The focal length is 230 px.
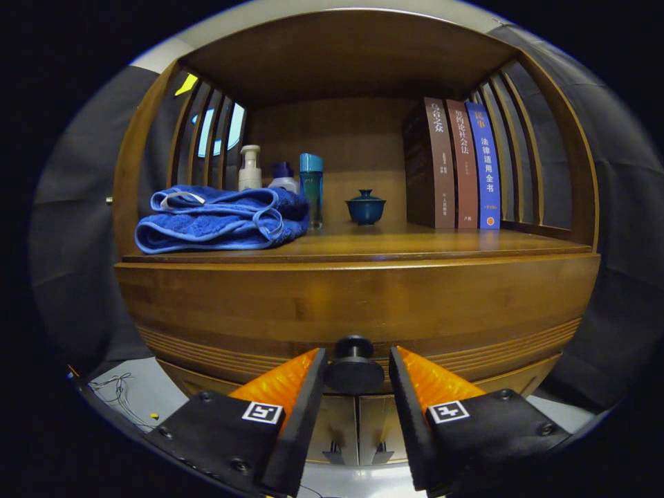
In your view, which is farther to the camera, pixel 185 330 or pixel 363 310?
pixel 185 330

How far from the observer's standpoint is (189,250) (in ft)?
0.617

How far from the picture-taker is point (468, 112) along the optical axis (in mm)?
261

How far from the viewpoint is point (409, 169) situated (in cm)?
41.5

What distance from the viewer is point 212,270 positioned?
0.495 ft

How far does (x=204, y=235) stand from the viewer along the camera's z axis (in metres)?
0.178

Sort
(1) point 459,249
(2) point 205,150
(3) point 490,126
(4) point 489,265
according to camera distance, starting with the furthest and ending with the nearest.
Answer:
(2) point 205,150
(3) point 490,126
(1) point 459,249
(4) point 489,265

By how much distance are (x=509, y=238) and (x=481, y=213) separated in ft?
0.418

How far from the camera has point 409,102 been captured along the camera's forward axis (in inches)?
16.30

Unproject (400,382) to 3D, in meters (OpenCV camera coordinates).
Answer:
(0.033, 0.079, 0.093)

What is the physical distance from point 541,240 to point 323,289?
0.811ft

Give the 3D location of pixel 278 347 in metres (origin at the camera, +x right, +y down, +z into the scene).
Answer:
(-0.044, 0.087, 0.157)

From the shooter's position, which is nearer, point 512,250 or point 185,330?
point 512,250

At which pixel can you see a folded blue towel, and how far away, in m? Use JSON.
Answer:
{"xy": [219, 222], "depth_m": 0.182}

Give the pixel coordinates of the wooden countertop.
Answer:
(409, 243)

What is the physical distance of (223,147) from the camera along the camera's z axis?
1.259 ft

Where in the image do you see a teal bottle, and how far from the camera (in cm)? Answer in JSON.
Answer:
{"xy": [312, 190], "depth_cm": 35.3}

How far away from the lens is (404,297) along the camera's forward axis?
0.460ft

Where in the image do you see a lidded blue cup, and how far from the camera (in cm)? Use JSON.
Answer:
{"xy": [365, 206], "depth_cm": 36.4}

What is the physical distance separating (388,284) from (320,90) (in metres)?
0.513

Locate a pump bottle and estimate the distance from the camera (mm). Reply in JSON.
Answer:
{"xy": [250, 167], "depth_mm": 366}

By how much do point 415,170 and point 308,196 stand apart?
0.208 m
